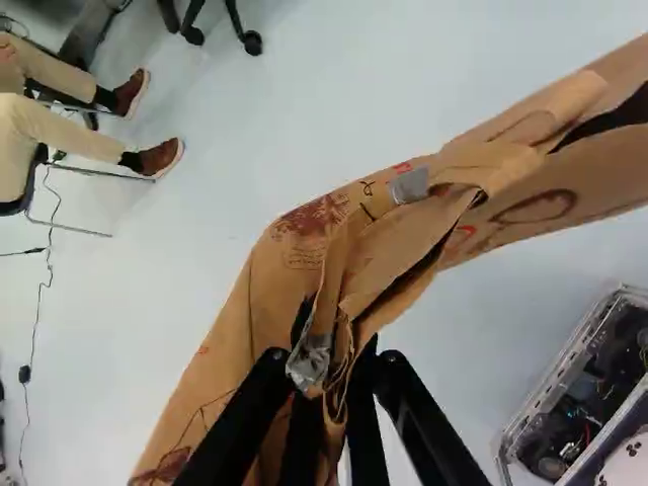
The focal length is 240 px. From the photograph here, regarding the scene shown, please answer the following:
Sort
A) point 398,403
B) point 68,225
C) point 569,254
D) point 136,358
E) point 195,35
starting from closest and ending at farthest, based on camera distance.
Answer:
point 398,403 < point 569,254 < point 195,35 < point 136,358 < point 68,225

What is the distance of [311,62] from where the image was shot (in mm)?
910

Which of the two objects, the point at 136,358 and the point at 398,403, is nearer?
the point at 398,403

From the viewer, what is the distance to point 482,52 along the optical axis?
69.0cm

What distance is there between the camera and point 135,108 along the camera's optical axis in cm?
134.7

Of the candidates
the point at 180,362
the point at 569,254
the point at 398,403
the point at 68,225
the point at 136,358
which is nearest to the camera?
the point at 398,403

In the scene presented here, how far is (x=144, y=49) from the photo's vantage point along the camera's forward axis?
1.303 metres

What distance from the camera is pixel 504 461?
612mm

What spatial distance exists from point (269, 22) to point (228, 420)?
4.484ft

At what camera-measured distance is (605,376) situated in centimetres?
53.9

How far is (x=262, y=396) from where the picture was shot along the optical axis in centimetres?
10.5

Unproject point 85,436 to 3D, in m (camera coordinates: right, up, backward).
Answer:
(-1.936, -1.437, -1.812)

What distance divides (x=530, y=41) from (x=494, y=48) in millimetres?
88

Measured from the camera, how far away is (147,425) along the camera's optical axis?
1.425 metres

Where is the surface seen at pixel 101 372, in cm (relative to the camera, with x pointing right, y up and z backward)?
(-158.8, -81.4, -162.9)

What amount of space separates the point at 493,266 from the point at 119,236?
1.926m

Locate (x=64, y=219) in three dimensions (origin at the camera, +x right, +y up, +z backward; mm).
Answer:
(-1979, 259, -1738)

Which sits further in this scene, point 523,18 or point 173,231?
point 173,231

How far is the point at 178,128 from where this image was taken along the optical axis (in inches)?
47.73

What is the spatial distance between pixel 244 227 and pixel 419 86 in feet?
2.774

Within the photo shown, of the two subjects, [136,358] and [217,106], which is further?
[136,358]

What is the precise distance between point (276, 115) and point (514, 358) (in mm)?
1184

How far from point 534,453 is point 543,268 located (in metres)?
0.463
